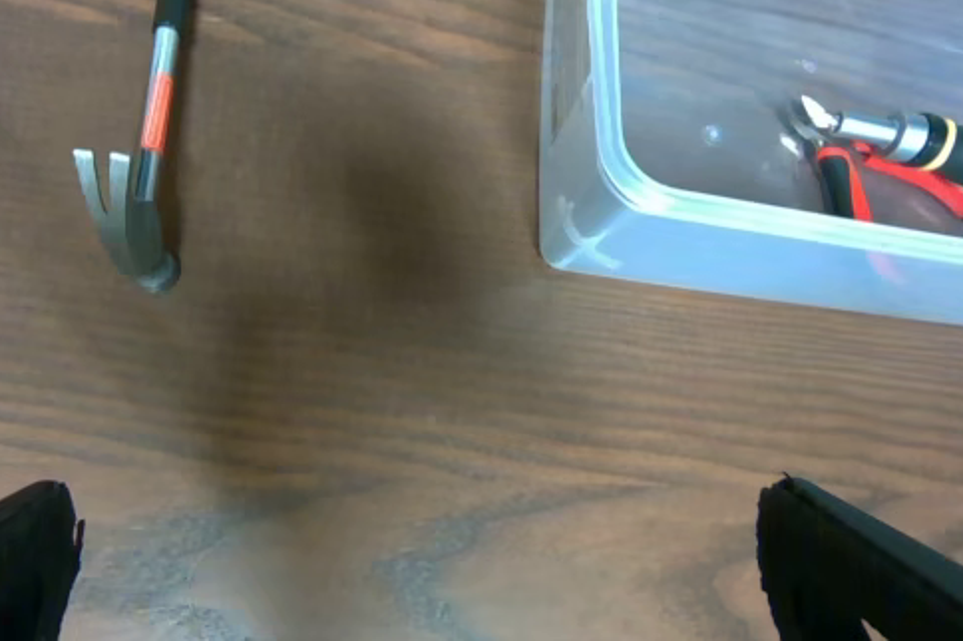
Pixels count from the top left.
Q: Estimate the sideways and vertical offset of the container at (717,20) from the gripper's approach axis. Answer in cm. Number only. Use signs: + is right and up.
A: +14.4, +4.8
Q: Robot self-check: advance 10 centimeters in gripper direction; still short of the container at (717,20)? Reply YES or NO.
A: YES.
